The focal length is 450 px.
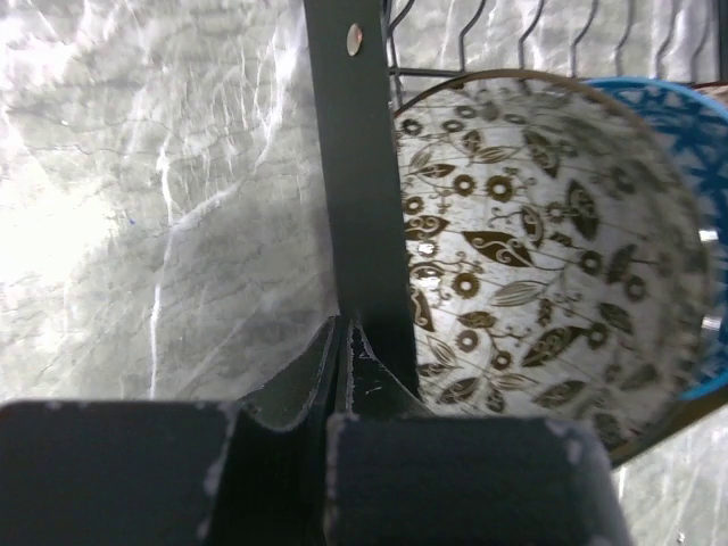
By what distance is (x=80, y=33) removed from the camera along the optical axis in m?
0.148

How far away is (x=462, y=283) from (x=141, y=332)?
0.125 metres

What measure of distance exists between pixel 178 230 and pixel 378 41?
9.6cm

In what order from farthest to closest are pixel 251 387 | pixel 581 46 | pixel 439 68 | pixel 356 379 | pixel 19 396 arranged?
pixel 581 46
pixel 439 68
pixel 251 387
pixel 19 396
pixel 356 379

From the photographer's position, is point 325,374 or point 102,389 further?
point 102,389

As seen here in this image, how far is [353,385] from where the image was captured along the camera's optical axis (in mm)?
89

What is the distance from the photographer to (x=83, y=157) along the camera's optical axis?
15.0 cm

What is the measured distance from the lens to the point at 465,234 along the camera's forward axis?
180 mm

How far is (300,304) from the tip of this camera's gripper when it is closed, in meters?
0.042

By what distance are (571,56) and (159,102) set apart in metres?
0.223

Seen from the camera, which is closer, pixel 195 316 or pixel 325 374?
pixel 325 374

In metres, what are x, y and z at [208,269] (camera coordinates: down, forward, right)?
(-0.003, 0.169, -0.059)

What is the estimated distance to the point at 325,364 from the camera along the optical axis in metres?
0.101

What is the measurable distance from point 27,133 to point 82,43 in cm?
3.6

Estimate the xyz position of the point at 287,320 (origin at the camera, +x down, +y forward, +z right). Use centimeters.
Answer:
(1.8, 18.4, -3.1)

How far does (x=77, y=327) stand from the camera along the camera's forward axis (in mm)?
151

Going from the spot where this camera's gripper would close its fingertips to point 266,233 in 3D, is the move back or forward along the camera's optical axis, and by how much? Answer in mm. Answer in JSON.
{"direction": "forward", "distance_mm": 30}

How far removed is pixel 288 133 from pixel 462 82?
7.8 cm

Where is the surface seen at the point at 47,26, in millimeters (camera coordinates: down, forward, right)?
(-81, 144, -103)

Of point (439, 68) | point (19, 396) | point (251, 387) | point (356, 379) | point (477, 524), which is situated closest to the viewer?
point (477, 524)

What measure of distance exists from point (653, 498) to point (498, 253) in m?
0.254

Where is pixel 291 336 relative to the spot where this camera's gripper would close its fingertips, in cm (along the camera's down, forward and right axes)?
(0.7, 3.6, -2.3)

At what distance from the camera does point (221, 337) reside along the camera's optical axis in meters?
0.172

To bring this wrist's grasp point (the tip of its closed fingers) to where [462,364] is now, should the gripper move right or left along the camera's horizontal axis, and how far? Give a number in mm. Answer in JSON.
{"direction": "right", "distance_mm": 46}

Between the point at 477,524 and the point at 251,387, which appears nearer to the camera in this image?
the point at 477,524

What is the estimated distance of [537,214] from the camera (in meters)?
0.168

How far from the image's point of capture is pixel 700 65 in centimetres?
30.9
